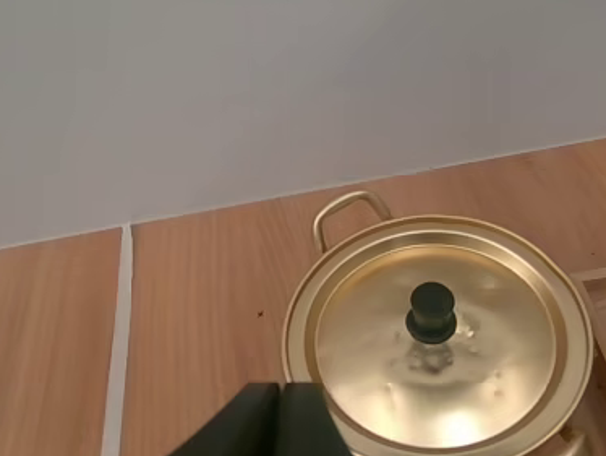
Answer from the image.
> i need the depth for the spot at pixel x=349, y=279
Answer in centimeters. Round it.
Looking through the camera, the spot at pixel x=349, y=279 is about 39 cm away.
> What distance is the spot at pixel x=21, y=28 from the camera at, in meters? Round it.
The spot at pixel x=21, y=28 lies at roughly 0.41 m from the camera.
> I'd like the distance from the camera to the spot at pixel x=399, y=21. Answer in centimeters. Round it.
The spot at pixel x=399, y=21 lies at roughly 43 cm from the camera.
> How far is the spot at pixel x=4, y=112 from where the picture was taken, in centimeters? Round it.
In camera coordinates, the spot at pixel x=4, y=112 has a depth of 46 cm.
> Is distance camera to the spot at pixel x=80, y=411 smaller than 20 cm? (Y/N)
N
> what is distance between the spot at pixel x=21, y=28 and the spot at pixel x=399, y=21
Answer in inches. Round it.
The spot at pixel x=21, y=28 and the spot at pixel x=399, y=21 sit about 10 in from each other.
